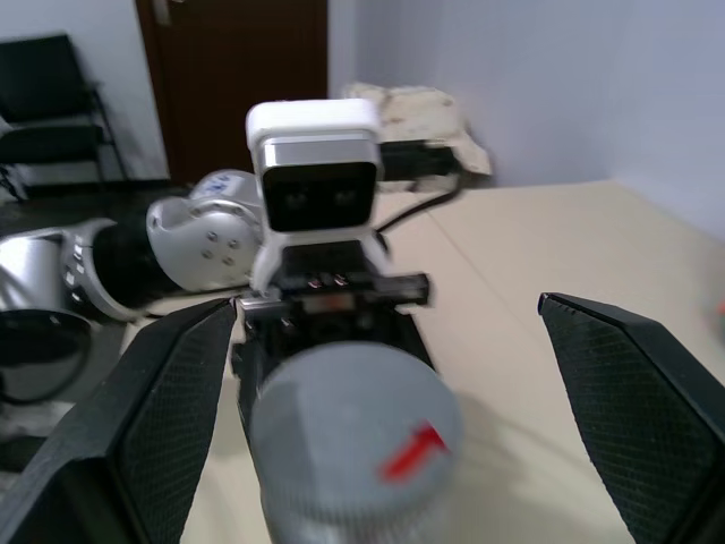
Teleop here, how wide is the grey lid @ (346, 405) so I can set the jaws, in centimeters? Looks like 4.6 centimeters.
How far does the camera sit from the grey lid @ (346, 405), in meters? It's roughly 0.094 meters from the lens.
